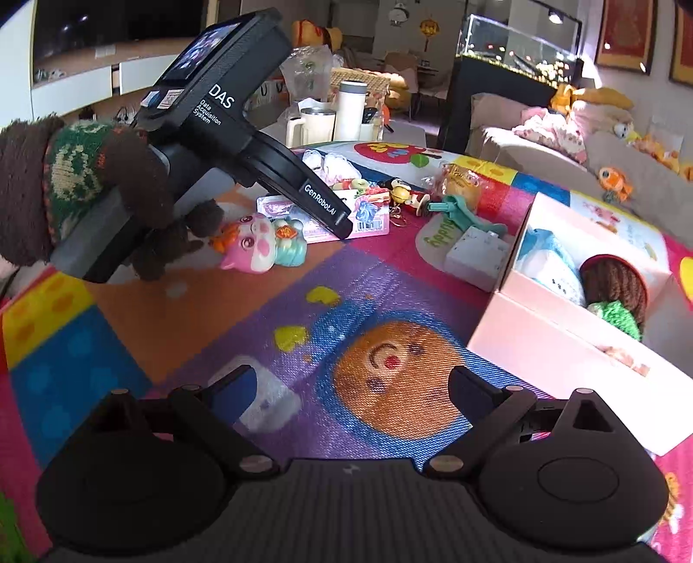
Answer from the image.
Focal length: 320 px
- Which one is closer to the lens, pixel 610,186 or pixel 566,292, in this image?
[A] pixel 610,186
[B] pixel 566,292
- [B] pixel 566,292
- Could you tell me how far apart pixel 82,288 and pixel 324,425 really are?
[A] 10.1 centimeters
[B] 21.9 centimeters
- [B] 21.9 centimeters
- Which one is farther, camera-wise: pixel 146,298 or pixel 613,156?
[A] pixel 613,156
[B] pixel 146,298
- [A] pixel 613,156
- What's the spatial distance between pixel 613,156 and pixel 146,298?
[A] 191.1 centimeters
[B] 120.1 centimeters
[C] 303.9 centimeters
- [A] 191.1 centimeters
- I want to know how far pixel 324,425 is from the camera.
[A] 10.3 centimeters
[B] 15.6 centimeters
[C] 6.8 centimeters
- [B] 15.6 centimeters
- Could you estimate how far pixel 301,234 is from the camera?
[A] 15.0 centimeters
[B] 23.7 centimeters
- [B] 23.7 centimeters
